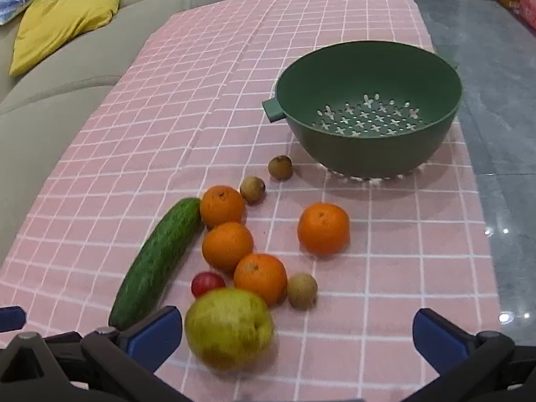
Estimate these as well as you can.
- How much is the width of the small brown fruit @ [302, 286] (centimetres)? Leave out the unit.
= 2.4
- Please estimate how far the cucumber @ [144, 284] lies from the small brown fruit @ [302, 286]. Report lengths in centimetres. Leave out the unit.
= 14.1
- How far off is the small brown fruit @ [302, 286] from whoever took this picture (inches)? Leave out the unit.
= 11.1
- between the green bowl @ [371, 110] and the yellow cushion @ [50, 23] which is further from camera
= yellow cushion
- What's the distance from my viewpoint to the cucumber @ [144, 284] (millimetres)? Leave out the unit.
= 297
